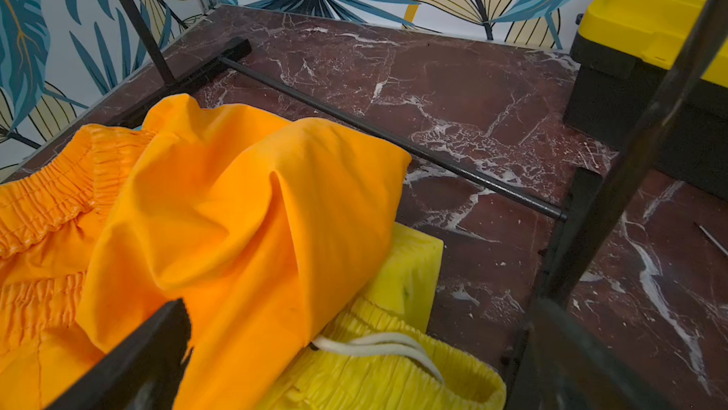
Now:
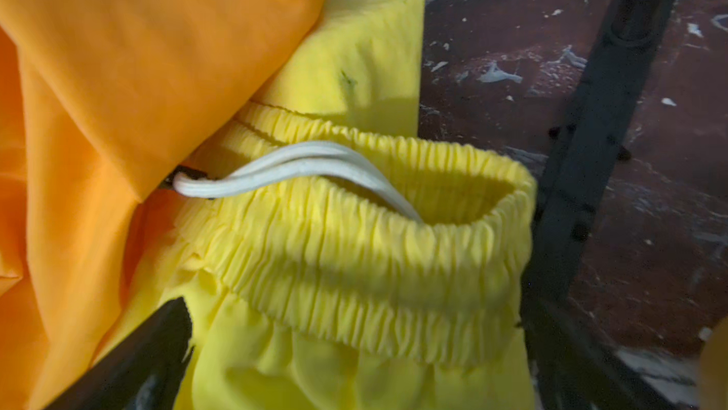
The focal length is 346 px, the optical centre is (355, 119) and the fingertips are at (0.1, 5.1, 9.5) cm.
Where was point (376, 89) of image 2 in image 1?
[416, 300]
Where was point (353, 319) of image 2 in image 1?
out of view
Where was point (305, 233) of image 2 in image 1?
[389, 390]
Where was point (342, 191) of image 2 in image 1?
[420, 369]
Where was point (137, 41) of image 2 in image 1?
[332, 256]
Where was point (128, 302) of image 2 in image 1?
out of view
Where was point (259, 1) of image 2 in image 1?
[373, 236]
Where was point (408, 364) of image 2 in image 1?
out of view
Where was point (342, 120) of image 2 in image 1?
[401, 319]
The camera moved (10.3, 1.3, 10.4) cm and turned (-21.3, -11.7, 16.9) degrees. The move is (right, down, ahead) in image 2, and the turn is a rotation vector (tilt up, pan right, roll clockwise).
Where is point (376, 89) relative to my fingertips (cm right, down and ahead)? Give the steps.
In image 1: (416, 300)
Lens distortion: small
Without the rotation = (416, 300) rotated by (21.3, 11.7, -16.9) degrees = (513, 131)
Parallax in x = 513 - 376 = 137 px
Pixels from centre = 513 - 355 = 158 px
Depth = (focal length · move right - pixels from centre · move ahead) / parallax = (346 · 10.3 - 158 · 10.4) / 137 = (3563.8 - 1643.2) / 137 = 1920.6 / 137 = 14.0 cm
Right of the camera = (x - centre x) · depth / focal length = (376 - 355) · 14.0 / 346 = 0.8 cm
Down from the camera = (y - centre y) · depth / focal length = (89 - 119) · 14.0 / 346 = -1.2 cm
Offset = (right, down, depth) - fingertips = (0.8, -1.2, 14.0) - (0.1, 5.1, 9.5) = (0.7, -6.3, 4.5) cm
Between the fingers? no
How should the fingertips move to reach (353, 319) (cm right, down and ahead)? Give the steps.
In image 1: out of view, so can't triangulate
Depth by eye ≈ 9.3 cm
Right of the camera ≈ 0.0 cm
Down from the camera ≈ 5.0 cm
Offset = (right, down, depth) - fingertips = (0.0, 5.0, 9.3) - (0.1, 5.1, 9.5) = (-0.1, -0.1, -0.2) cm
Between the fingers? yes
